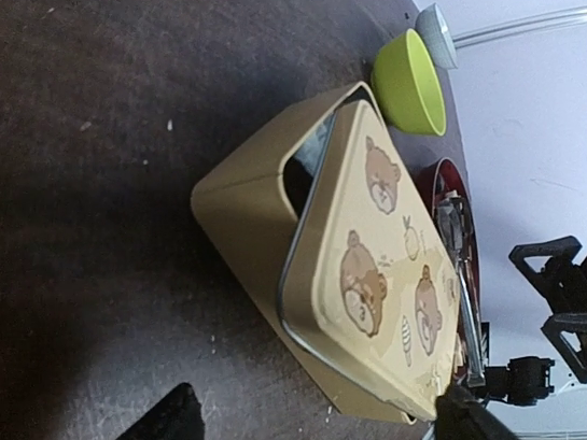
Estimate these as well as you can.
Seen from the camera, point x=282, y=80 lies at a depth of 22 centimeters.
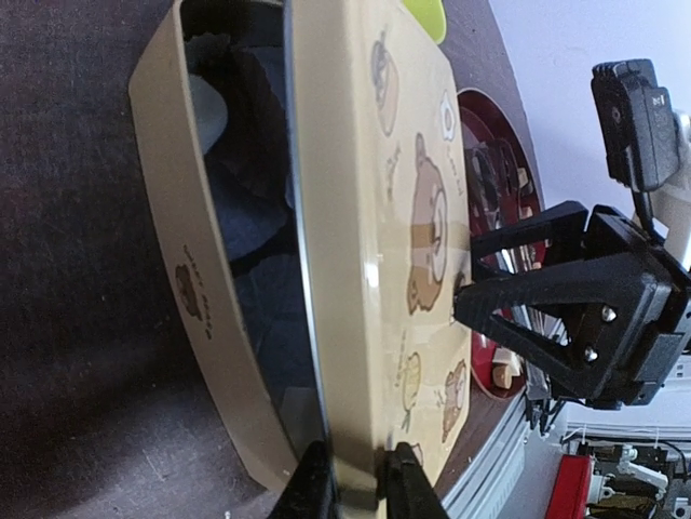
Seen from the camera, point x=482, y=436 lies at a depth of 32 centimeters.
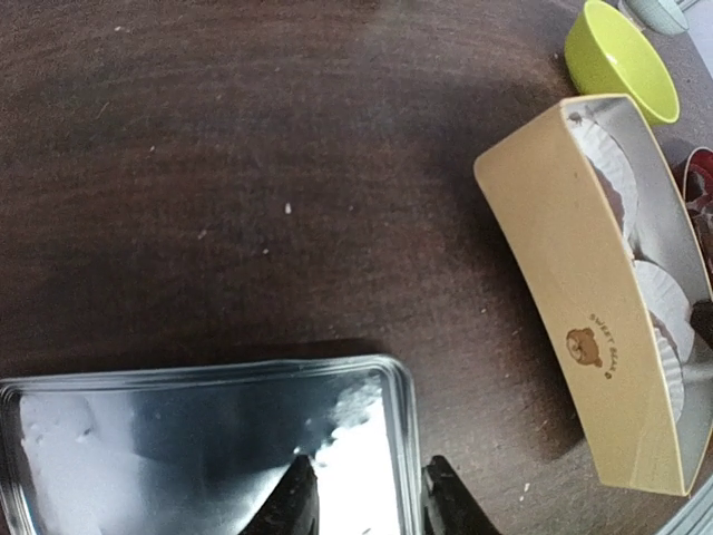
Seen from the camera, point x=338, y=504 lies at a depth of 14 centimeters.
